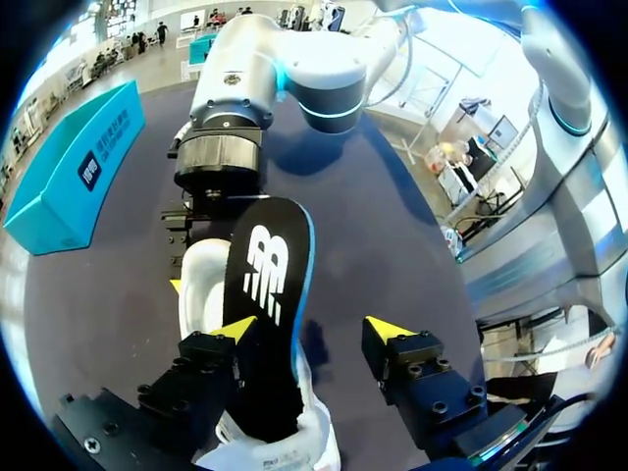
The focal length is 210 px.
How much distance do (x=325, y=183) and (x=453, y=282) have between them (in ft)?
0.963

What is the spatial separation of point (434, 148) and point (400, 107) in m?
1.030

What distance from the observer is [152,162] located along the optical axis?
29.1 cm

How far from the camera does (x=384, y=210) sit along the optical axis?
345 mm

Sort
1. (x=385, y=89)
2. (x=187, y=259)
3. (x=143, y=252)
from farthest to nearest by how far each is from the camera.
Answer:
(x=385, y=89)
(x=143, y=252)
(x=187, y=259)

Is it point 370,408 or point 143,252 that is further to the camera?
point 143,252

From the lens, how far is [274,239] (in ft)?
0.407

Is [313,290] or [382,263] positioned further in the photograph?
[382,263]

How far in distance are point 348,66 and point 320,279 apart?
0.840 feet

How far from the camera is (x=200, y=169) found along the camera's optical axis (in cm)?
11.2

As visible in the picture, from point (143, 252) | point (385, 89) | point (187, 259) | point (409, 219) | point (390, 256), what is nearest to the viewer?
point (187, 259)

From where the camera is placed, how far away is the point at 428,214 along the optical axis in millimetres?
372

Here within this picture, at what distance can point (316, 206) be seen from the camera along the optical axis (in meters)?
0.315

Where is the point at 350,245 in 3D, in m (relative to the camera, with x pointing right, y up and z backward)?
(0.055, -0.008, -0.295)

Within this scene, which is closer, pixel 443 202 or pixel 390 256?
pixel 390 256

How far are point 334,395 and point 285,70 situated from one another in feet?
1.268

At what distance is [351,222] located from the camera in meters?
0.315

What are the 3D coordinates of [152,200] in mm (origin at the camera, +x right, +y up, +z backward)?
(-257, 64, -257)

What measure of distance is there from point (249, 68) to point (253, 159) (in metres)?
0.124

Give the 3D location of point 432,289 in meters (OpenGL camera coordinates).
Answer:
(0.194, -0.080, -0.290)

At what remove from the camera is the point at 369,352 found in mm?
96

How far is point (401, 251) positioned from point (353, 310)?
13.0cm

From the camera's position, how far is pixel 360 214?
32.8 cm
